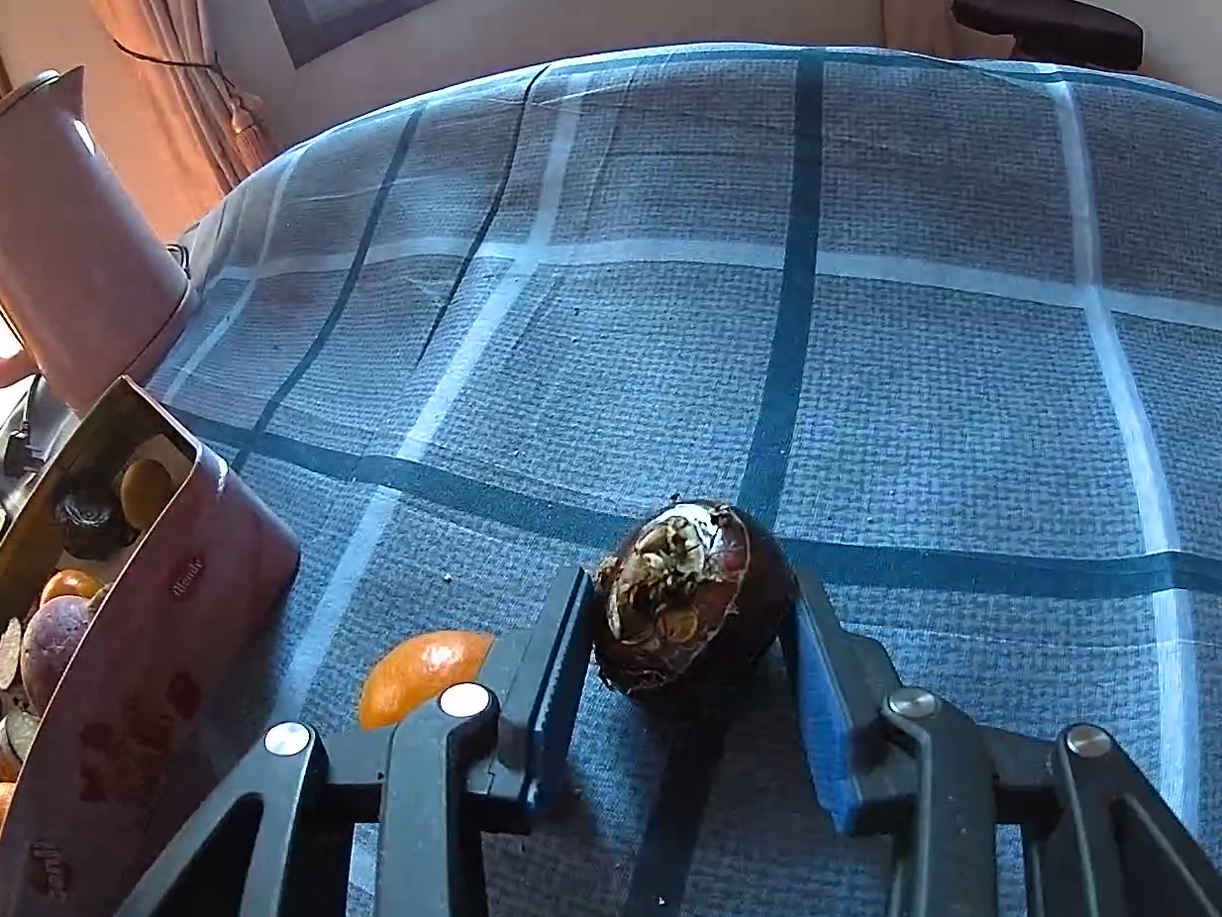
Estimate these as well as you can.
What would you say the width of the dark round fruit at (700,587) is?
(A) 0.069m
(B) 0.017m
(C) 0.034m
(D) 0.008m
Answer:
(C)
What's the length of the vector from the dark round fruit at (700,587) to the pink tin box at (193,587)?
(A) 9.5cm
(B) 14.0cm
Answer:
(B)
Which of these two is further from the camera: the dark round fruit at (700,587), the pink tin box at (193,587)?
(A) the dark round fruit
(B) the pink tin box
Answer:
(B)
